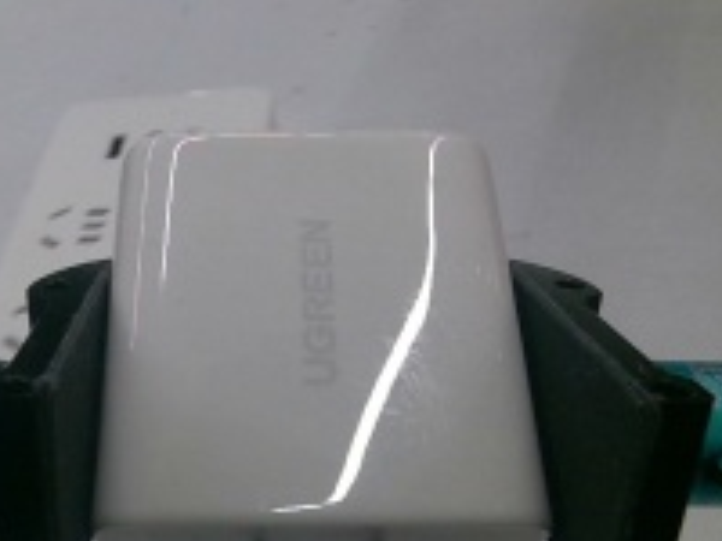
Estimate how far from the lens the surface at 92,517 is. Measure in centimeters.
8.1

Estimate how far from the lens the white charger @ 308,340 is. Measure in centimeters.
9.1

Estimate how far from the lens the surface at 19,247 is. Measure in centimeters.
25.2

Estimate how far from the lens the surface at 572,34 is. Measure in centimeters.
35.4

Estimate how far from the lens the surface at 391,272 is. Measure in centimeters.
9.8

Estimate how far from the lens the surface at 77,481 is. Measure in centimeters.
7.8

